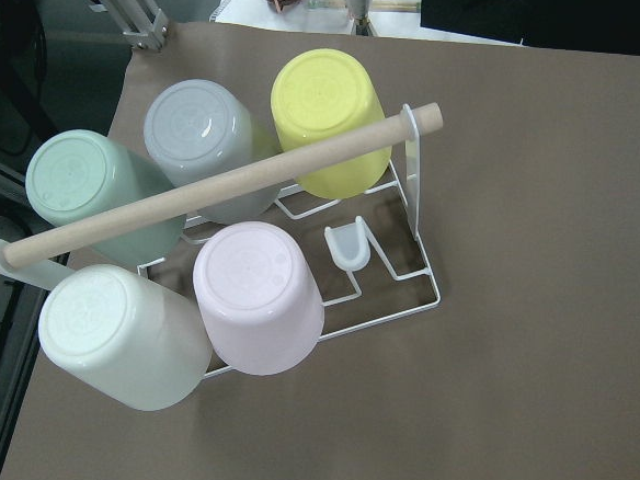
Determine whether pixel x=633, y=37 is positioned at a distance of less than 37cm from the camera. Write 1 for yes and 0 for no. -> 0
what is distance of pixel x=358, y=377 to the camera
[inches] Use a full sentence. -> From where the picture was taken, pixel x=358, y=377 is about 15.2in away.
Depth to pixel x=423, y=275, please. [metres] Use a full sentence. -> The z-distance from the camera to pixel x=423, y=275 is 0.398m.
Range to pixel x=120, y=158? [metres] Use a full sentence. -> The range from the camera to pixel x=120, y=158 is 0.290m.
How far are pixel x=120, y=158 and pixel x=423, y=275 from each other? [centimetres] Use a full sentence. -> Going straight from pixel x=120, y=158 to pixel x=423, y=275 covers 23.4cm.
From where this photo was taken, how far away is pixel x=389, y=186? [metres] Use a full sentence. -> The estimated depth of pixel x=389, y=186 from the camera is 0.413m.
